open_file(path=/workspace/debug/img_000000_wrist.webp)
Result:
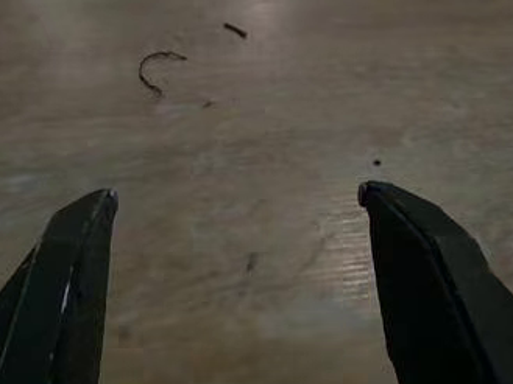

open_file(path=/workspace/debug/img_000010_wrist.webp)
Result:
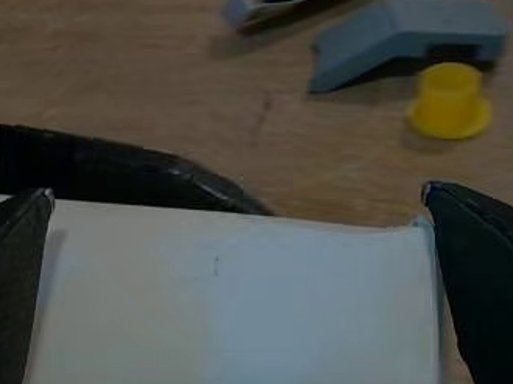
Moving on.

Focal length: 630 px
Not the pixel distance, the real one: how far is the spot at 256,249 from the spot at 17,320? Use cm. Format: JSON {"result_cm": 4.4}
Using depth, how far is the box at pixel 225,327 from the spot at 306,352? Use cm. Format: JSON {"result_cm": 1.3}
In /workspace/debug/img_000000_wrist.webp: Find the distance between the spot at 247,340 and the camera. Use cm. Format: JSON {"result_cm": 17.8}
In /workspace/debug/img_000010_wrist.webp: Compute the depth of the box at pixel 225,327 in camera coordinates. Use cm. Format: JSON {"result_cm": 10.2}
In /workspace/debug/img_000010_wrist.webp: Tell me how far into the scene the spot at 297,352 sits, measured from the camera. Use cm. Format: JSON {"result_cm": 9.9}
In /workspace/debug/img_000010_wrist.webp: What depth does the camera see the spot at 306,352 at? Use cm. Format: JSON {"result_cm": 9.8}
